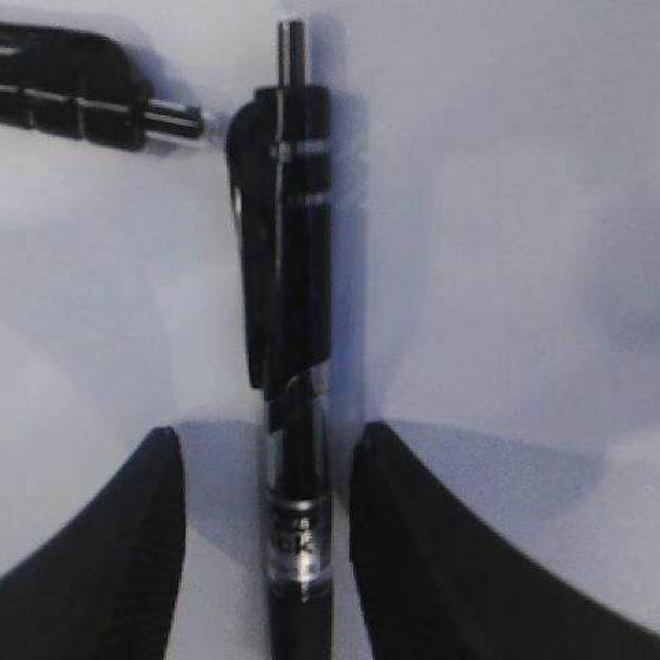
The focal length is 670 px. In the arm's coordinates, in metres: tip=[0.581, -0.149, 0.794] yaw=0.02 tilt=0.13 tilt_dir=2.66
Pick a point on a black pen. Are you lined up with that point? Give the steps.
Black pen: pixel (289, 414)
Where the gripper would land: (264, 445)
Error right in the picture ≈ 0.004 m
Error up in the picture ≈ 0.010 m
Picture right, in the arm's axes = (cos(yaw), sin(yaw)) = (cos(0.02), sin(0.02)) = (1.000, 0.020)
Picture up, in the arm's axes = (-sin(yaw), cos(yaw)) = (-0.020, 1.000)
Move = error right × picture right + error up × picture up = 0.004 × (1.000, 0.020) + 0.010 × (-0.020, 1.000) = (0.004, 0.010) m
Target = tip + move = (0.581, -0.149) + (0.004, 0.010) = (0.585, -0.139) m
Distance to move = √(0.004² + 0.010²) = 0.011 m
Lined up (within 0.02 m)? 0.011 < 0.02, so yes
